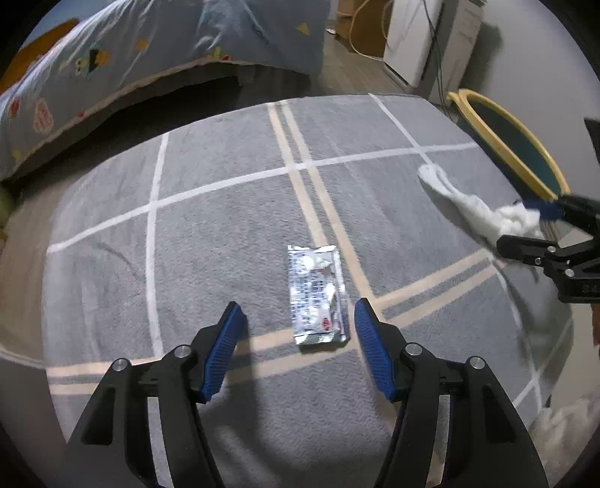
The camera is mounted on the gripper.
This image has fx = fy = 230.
Q: what depth is the grey striped rug @ 224,233 at
(in inches)
A: approximately 5.8 inches
Q: Depth of the silver foil wrapper @ 316,295 from the viewer? (in inches)
A: approximately 5.0 inches
Q: The tissue @ 472,207 or the spot at pixel 413,384, which one's closer?
A: the spot at pixel 413,384
